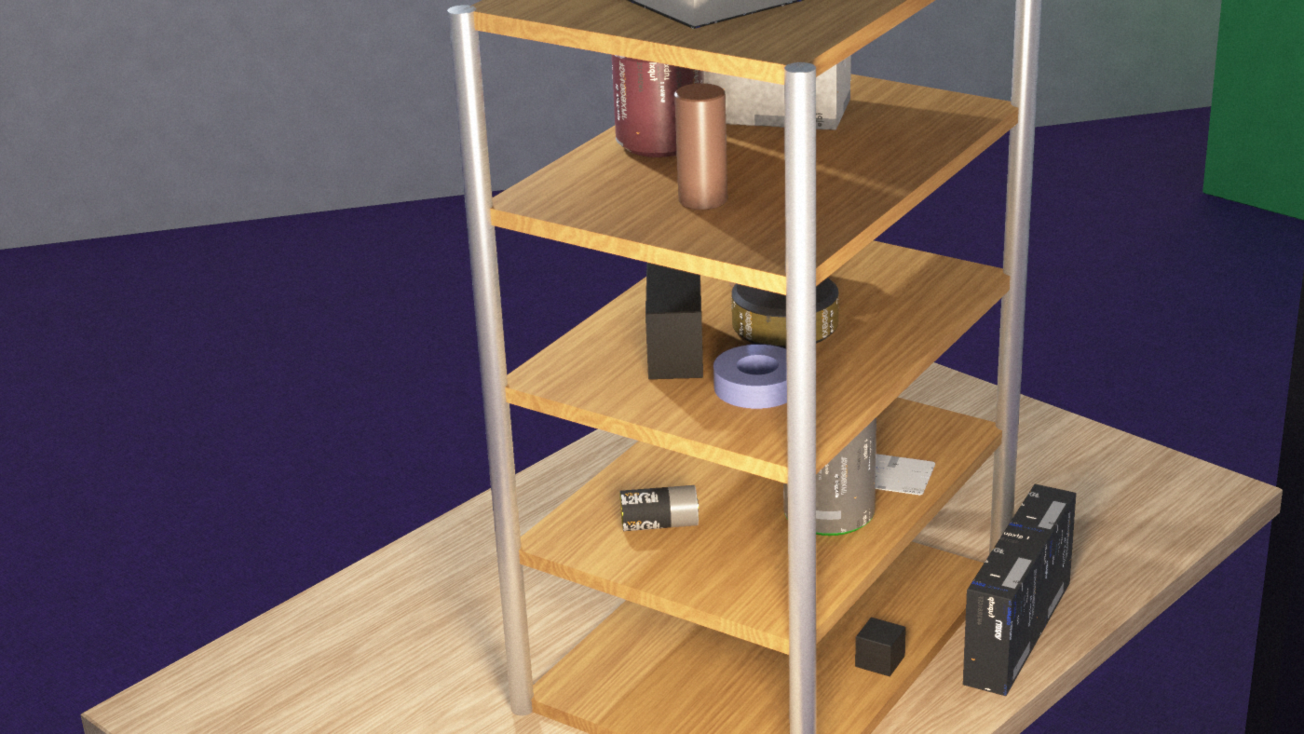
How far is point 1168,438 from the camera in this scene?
12.439ft

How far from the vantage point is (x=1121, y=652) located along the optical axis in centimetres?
320.5

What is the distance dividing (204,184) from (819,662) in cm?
342.5

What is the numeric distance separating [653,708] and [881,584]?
266mm

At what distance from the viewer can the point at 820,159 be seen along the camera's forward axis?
1.513m

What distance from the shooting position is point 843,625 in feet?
5.713

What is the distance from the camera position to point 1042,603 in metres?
1.722

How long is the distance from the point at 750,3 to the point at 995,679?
2.079 ft

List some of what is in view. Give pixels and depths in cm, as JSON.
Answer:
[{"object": "cylinder", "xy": [701, 145], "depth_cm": 141.3}, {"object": "box", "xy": [1018, 590], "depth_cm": 163.4}]

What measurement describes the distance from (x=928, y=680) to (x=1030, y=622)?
100mm

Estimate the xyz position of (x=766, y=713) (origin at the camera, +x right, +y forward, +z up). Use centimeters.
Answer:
(9.4, 163.7, -28.5)

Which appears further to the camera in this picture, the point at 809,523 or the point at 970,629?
the point at 970,629

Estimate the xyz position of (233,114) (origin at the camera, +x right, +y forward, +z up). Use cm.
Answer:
(-99.9, 475.3, 60.3)

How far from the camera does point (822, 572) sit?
5.089 feet

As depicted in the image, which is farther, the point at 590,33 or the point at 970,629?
the point at 970,629

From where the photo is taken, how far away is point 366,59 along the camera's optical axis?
15.614 ft

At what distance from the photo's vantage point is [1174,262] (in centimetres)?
446.9

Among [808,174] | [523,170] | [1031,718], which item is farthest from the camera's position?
[523,170]
